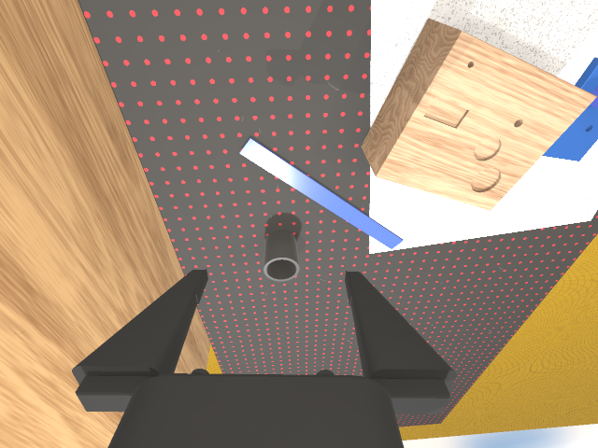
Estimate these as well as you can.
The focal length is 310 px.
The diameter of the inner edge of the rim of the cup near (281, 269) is 38 mm.
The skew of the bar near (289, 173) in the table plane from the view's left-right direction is 39°.
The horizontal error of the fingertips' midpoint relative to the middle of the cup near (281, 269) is 195 mm.
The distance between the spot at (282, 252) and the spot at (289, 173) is 100 mm.
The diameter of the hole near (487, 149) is 24 mm.
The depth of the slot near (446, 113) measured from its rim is 3 mm.
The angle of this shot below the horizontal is 49°.
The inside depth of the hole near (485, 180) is 4 mm.
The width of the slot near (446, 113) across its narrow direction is 17 mm.
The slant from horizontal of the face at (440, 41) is 90°.
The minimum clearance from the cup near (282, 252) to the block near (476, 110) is 149 mm.
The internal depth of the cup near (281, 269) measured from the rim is 46 mm.
